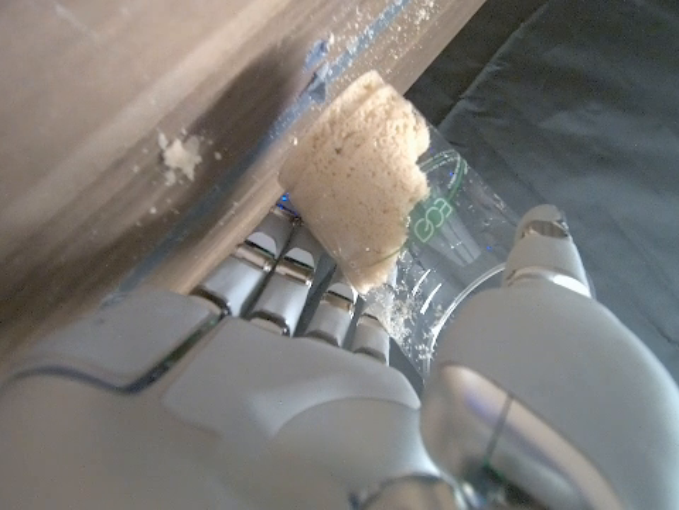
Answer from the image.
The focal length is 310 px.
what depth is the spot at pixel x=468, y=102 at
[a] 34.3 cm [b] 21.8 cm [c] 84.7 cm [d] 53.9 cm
[d] 53.9 cm
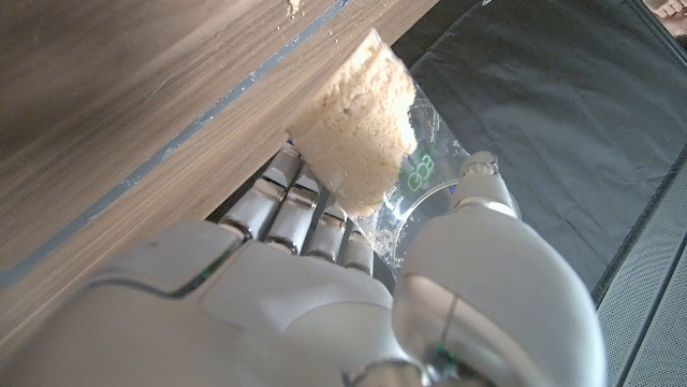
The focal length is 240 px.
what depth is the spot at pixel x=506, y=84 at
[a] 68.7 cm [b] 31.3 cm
[a] 68.7 cm
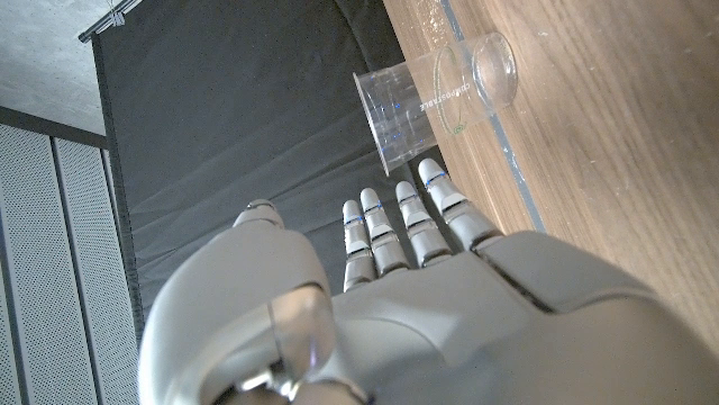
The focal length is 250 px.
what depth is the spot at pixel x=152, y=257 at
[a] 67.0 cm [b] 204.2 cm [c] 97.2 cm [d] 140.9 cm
[a] 67.0 cm
